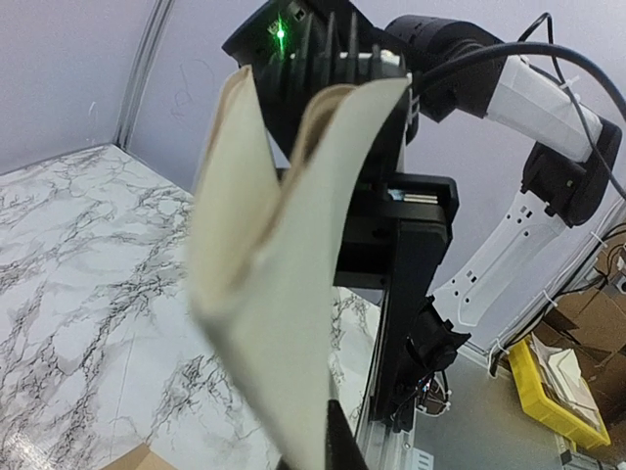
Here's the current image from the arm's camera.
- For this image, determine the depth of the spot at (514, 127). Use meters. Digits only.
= 0.222
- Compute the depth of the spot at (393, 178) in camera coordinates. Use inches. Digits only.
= 5.5
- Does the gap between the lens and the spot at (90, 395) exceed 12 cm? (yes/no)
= Yes
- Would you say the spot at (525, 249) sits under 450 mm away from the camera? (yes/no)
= Yes
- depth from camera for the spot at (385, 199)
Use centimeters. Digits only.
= 13.7
